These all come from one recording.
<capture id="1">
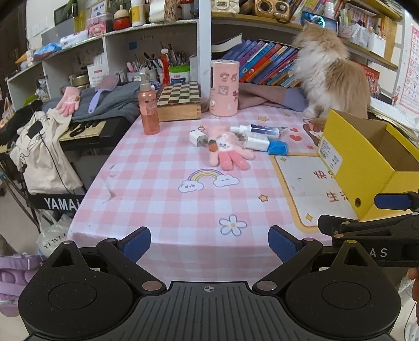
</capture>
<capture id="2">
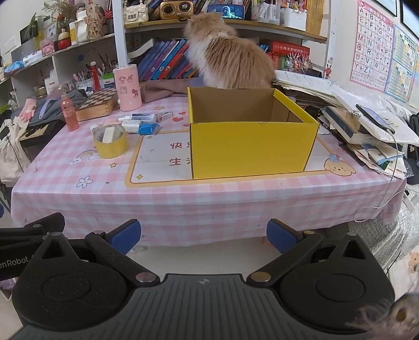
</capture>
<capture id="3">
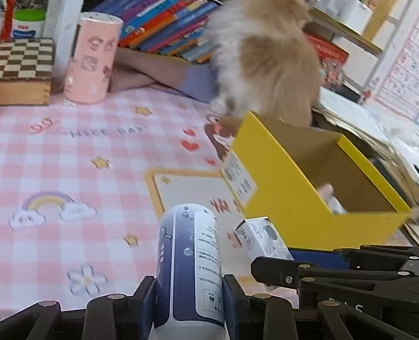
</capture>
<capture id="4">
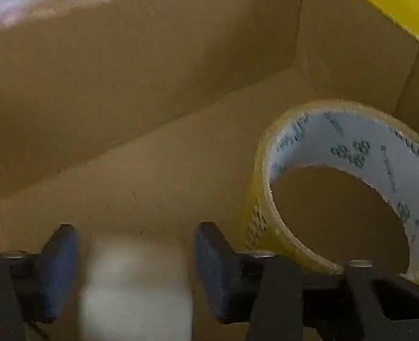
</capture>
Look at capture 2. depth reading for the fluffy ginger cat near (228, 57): 551mm
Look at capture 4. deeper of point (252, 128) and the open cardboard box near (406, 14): point (252, 128)
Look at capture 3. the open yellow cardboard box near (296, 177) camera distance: 378mm
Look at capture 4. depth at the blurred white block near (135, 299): 240mm
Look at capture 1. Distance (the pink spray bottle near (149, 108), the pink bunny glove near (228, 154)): 222mm
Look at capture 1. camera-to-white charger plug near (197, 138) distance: 418mm
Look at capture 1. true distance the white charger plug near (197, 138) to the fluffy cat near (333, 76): 464mm
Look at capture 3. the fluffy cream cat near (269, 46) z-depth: 611mm
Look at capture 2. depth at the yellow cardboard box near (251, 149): 335mm
